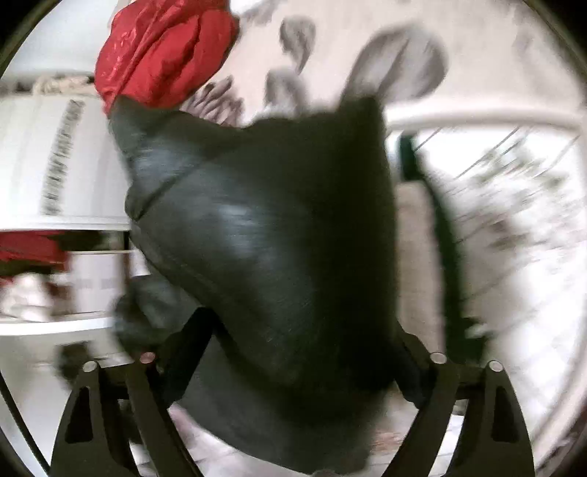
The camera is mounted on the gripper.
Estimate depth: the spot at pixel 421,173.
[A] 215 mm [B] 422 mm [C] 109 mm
A
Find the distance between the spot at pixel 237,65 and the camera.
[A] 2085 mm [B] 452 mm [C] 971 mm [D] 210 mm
B
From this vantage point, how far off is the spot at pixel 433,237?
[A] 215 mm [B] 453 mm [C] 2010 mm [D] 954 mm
A
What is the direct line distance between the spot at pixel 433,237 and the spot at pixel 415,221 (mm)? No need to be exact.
28 mm
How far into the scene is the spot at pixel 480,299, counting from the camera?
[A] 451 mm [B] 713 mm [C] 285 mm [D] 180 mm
D
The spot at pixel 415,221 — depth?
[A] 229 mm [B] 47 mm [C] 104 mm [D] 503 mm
A
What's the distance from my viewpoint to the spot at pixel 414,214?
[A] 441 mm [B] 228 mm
B
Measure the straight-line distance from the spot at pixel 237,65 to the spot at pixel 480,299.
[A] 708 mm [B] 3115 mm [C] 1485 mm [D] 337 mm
A
